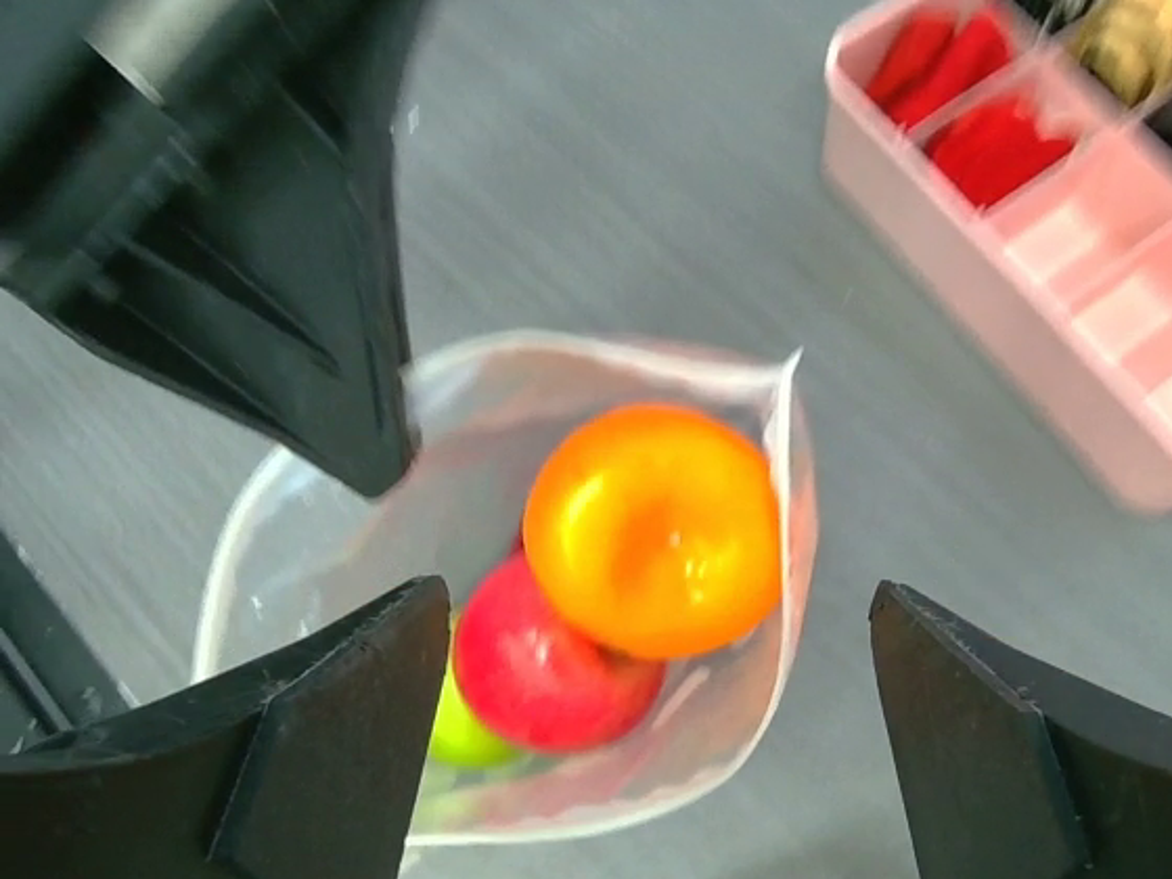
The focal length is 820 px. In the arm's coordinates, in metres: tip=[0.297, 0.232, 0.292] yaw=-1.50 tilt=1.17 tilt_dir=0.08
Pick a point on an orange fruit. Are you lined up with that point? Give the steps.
Orange fruit: pixel (654, 530)
Spot straight below the gripper: (672, 663)
Offset right in the picture ≈ -0.005 m
Offset up in the picture ≈ 0.036 m
Picture right, in the arm's axes = (cos(yaw), sin(yaw)) = (cos(-1.50), sin(-1.50)) = (0.071, -0.997)
Picture up, in the arm's axes = (-sin(yaw), cos(yaw)) = (0.997, 0.071)
Move = offset right × picture right + offset up × picture up = -0.005 × (0.071, -0.997) + 0.036 × (0.997, 0.071) = (0.036, 0.008) m
New position = tip + move = (0.297, 0.232) + (0.036, 0.008) = (0.333, 0.240) m
Length of the move = √(0.036² + 0.008²) = 0.037 m
Lined up (within 0.02 m)? 0.037 ≥ 0.02, so no
